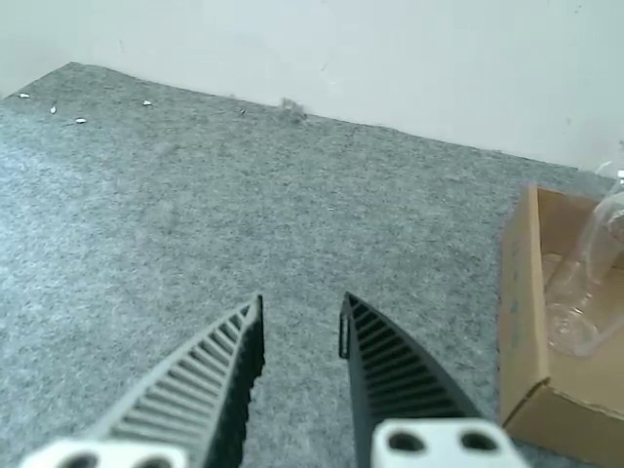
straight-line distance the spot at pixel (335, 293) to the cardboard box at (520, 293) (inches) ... 4.3
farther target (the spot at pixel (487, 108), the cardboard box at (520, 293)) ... spot at pixel (487, 108)
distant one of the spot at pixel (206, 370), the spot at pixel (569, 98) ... spot at pixel (569, 98)
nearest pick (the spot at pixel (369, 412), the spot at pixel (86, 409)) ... spot at pixel (369, 412)
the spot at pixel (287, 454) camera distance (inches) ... 8.4
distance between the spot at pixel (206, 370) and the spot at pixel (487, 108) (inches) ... 16.3
